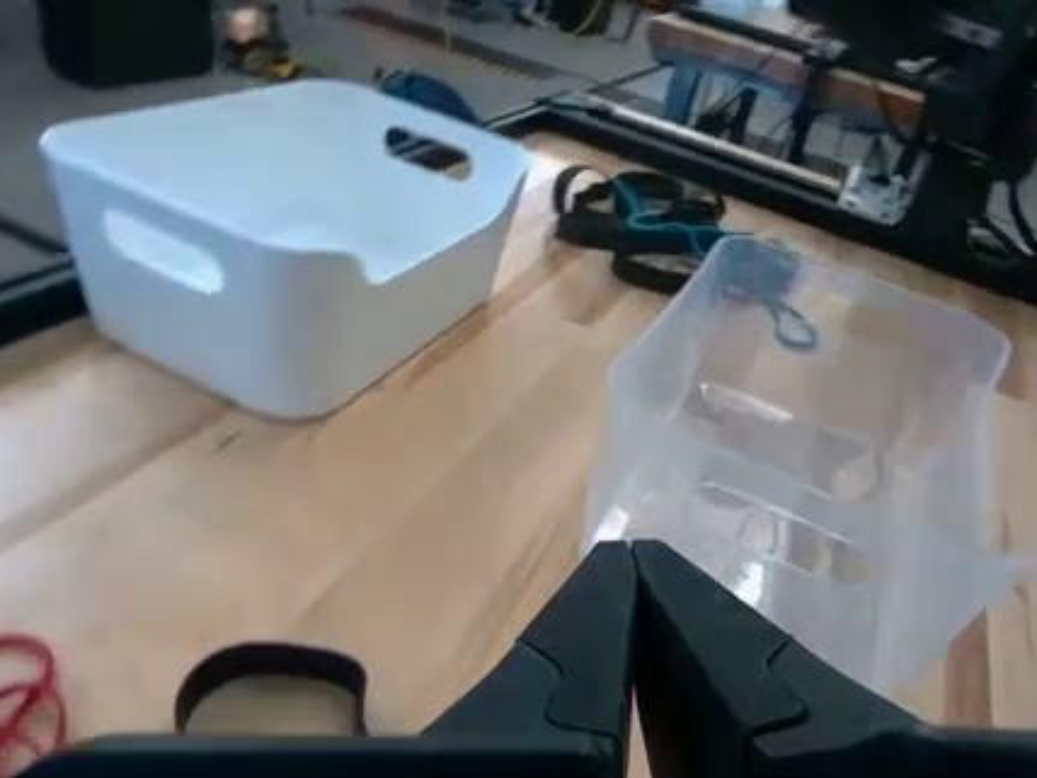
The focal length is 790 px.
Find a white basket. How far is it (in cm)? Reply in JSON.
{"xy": [282, 253], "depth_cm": 26.7}
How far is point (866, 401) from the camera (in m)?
0.41
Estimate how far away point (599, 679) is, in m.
0.07
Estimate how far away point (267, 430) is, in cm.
31.6
